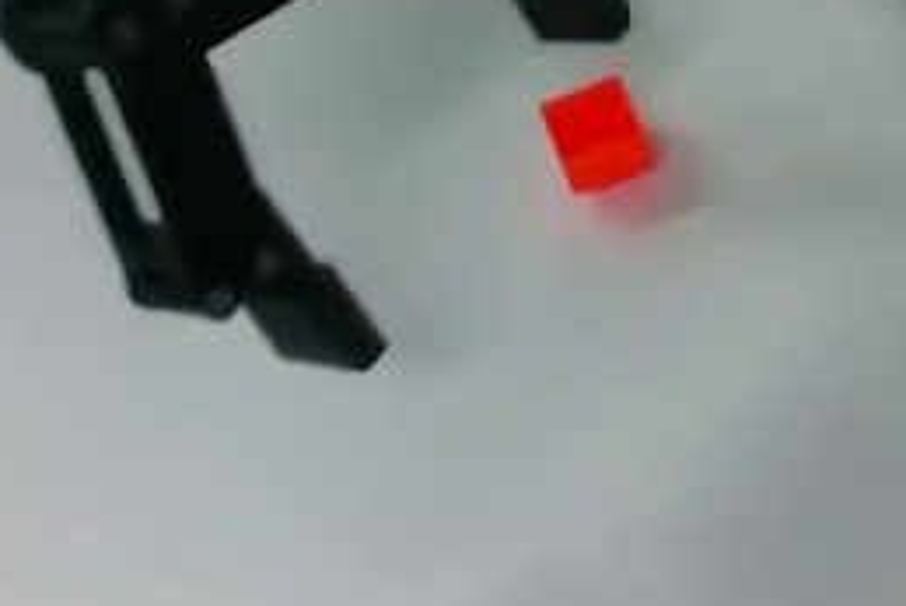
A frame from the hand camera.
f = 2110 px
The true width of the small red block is 1.6 cm.
